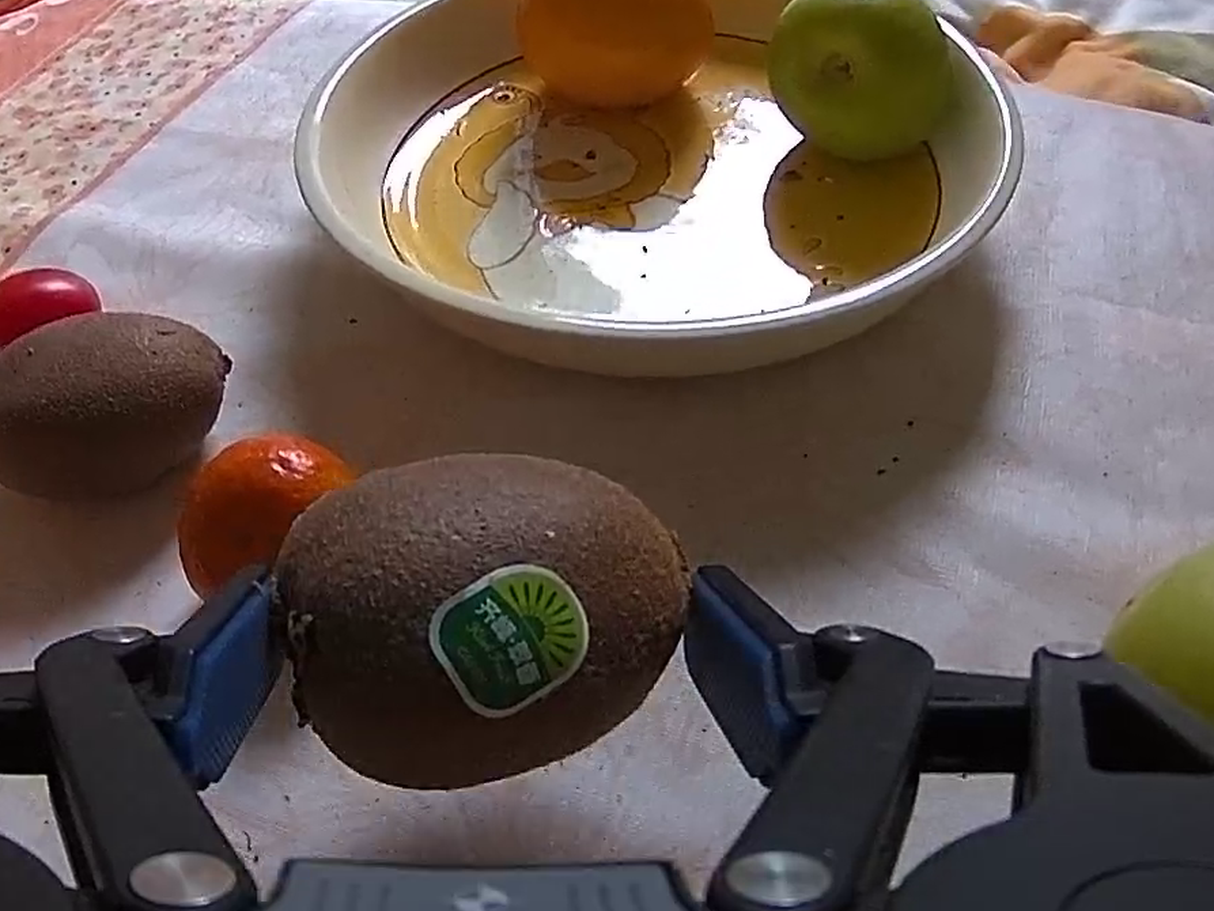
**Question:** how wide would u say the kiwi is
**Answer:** approx. 5.2 centimetres

